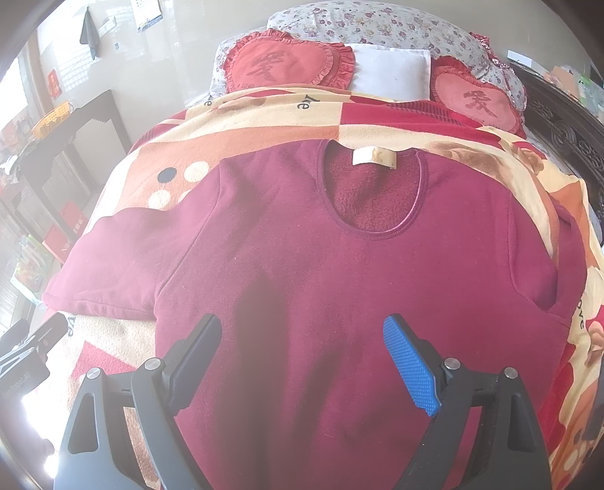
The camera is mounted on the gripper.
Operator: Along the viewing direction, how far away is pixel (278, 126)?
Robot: ~280 mm
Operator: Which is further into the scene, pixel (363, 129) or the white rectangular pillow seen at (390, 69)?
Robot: the white rectangular pillow seen at (390, 69)
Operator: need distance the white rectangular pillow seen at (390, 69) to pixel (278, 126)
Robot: ~527 mm
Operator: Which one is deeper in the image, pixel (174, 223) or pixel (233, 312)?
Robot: pixel (174, 223)
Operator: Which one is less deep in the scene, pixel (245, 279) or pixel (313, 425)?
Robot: pixel (313, 425)
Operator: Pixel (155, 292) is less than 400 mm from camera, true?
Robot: yep
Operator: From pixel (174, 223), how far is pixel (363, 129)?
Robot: ~256 mm
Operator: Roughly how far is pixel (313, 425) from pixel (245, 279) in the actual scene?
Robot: ~123 mm
